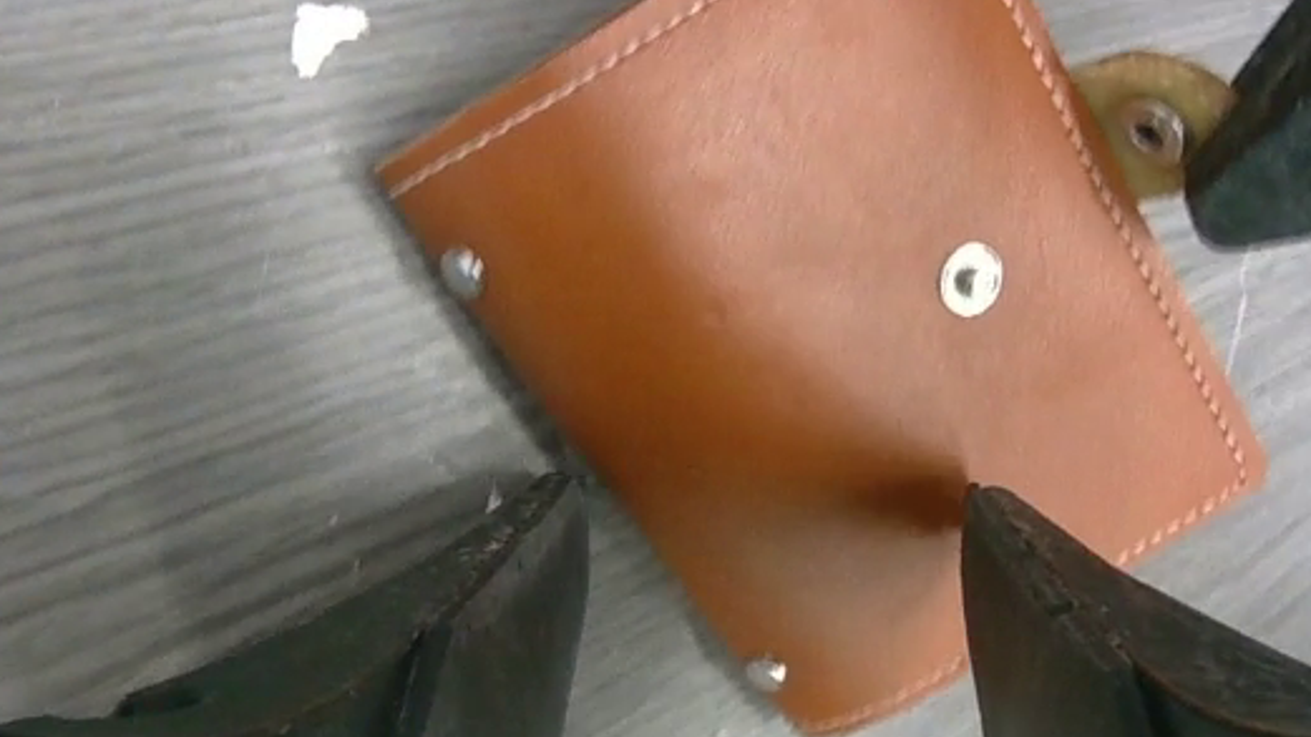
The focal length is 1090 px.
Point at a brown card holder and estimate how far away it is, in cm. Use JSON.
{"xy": [776, 222], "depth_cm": 13.6}
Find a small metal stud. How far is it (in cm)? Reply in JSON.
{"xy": [456, 262], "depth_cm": 13.4}
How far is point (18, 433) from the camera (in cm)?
11.6
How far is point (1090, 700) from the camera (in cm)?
8.9
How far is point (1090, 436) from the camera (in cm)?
15.5
